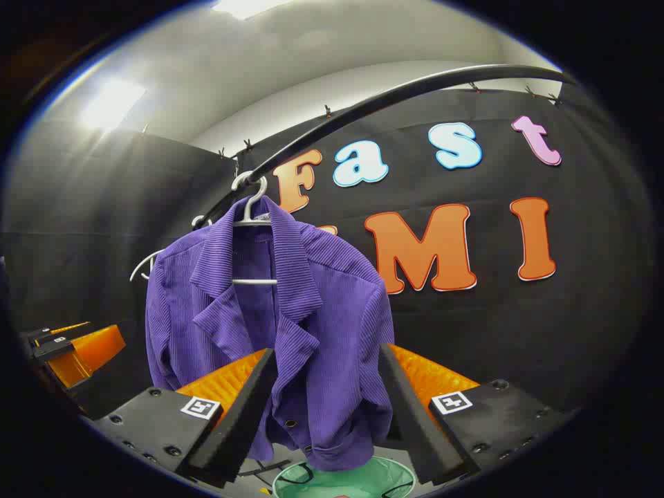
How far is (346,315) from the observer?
290 millimetres

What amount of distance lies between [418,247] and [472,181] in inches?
13.33

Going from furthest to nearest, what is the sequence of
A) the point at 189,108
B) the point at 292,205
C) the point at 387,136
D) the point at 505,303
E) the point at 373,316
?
the point at 189,108 > the point at 292,205 > the point at 387,136 > the point at 505,303 > the point at 373,316

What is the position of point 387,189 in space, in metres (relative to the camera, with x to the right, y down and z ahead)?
(0.212, -0.254, 0.793)

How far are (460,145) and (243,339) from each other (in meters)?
0.925

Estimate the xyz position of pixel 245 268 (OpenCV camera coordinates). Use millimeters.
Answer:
(-149, 37, 358)

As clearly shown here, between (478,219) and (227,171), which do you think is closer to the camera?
(478,219)

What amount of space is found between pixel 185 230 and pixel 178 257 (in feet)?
2.761

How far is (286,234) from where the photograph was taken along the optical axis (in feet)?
0.994

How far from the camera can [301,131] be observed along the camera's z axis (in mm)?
1046

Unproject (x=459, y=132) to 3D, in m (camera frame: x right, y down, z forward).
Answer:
(0.498, -0.513, 0.635)

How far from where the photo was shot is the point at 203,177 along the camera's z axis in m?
1.098

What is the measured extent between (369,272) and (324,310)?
0.089m

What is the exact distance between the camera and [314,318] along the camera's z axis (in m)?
0.298

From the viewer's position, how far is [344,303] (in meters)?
0.297

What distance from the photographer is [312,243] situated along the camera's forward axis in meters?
0.327

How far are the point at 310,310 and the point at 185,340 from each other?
0.227 metres

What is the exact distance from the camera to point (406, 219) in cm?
75.0

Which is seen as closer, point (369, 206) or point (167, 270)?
point (167, 270)

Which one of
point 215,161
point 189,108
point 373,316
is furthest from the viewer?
point 189,108

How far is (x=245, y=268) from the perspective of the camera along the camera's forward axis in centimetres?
35.9

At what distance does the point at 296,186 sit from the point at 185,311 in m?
0.880

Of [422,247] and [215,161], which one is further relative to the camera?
[215,161]
